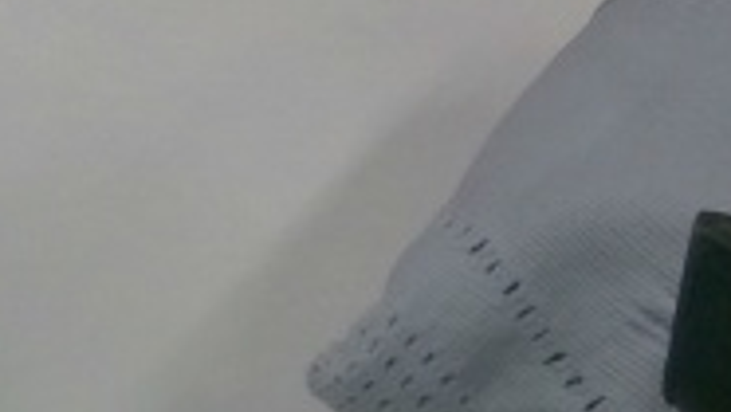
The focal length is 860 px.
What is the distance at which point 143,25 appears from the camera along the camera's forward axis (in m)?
0.225

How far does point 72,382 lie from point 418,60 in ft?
0.430

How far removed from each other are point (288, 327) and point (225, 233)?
27mm

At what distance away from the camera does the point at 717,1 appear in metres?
0.166

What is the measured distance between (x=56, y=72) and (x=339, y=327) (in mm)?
98

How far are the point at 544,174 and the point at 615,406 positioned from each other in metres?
0.036

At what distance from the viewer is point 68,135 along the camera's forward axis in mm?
191

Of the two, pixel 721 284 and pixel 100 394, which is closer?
pixel 721 284

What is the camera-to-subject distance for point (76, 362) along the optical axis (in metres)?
0.151

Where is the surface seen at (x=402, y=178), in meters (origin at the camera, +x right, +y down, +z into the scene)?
(0.008, -0.006, 0.203)

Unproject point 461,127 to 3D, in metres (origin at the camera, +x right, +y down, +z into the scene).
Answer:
(0.022, -0.019, 0.220)

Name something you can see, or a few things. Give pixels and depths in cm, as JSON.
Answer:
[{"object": "garment", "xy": [540, 390], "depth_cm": 12.0}]

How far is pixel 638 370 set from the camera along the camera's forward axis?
0.389 feet

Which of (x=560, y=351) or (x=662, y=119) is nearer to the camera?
(x=560, y=351)

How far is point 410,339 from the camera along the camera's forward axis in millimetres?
119

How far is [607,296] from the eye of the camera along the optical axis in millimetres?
121

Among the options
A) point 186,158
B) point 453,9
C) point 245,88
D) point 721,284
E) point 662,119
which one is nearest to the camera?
point 721,284

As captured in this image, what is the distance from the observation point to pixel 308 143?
0.205m
